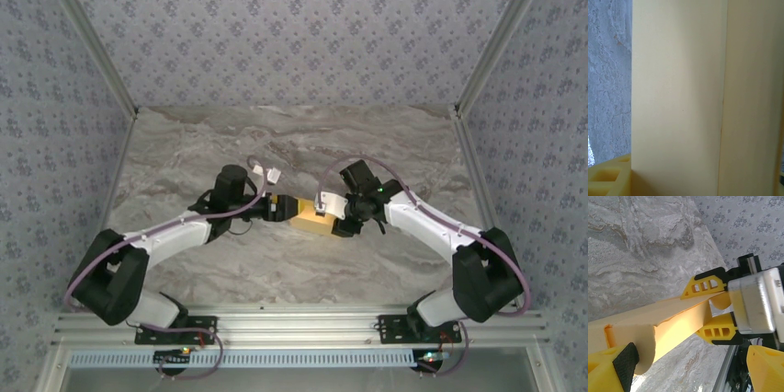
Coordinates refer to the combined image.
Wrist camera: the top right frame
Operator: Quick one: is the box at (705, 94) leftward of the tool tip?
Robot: no
